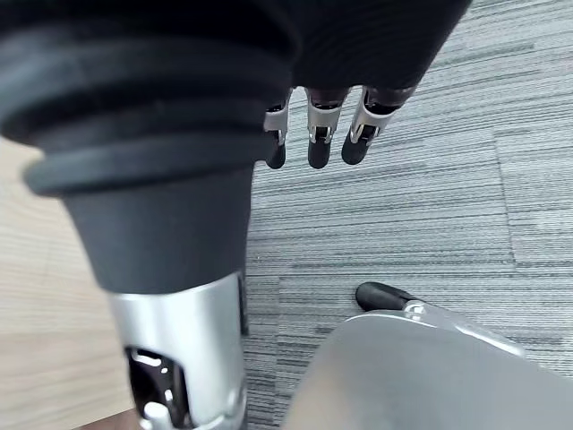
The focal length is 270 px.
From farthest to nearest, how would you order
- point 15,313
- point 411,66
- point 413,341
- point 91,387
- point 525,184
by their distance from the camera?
point 525,184
point 91,387
point 15,313
point 413,341
point 411,66

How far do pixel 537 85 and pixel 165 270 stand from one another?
840mm

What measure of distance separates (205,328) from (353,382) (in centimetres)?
10.0

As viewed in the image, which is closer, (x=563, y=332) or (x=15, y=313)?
(x=15, y=313)

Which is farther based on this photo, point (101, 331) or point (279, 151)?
point (101, 331)

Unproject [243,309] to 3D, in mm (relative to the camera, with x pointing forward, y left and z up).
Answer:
(78, 10, -24)

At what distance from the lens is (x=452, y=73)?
64.1cm

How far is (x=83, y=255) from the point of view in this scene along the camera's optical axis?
31.9cm

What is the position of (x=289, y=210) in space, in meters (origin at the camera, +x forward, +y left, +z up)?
(0.693, -0.028, 0.042)

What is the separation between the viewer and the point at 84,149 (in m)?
0.044

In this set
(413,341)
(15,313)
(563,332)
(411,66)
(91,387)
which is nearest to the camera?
(411,66)

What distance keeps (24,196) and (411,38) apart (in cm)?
35.6

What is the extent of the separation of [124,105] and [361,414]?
13.6 centimetres

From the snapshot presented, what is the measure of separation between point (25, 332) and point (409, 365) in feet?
1.131

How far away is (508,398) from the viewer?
0.401 feet

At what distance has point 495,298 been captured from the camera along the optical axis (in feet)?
1.614

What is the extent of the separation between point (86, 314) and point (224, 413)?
13.10 inches

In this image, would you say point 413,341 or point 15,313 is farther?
point 15,313

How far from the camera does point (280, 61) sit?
2.28 inches

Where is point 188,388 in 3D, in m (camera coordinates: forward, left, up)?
(0.060, 0.020, -0.036)

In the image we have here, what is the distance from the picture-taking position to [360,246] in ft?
1.984

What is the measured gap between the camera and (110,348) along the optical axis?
0.343 metres

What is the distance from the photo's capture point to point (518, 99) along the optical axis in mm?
573
